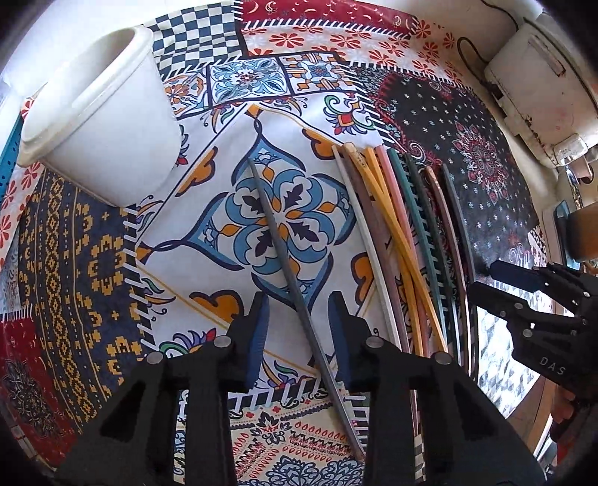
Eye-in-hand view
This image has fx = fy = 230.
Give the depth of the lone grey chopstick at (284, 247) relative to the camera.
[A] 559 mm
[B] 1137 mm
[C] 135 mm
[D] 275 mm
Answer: C
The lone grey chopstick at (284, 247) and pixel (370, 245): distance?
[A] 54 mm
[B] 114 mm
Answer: A
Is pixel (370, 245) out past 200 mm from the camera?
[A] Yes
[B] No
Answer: B
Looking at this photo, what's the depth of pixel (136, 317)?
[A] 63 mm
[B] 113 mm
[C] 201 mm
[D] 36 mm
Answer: B
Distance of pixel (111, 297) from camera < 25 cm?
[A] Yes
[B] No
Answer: A
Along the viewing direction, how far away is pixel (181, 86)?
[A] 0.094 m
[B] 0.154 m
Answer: B
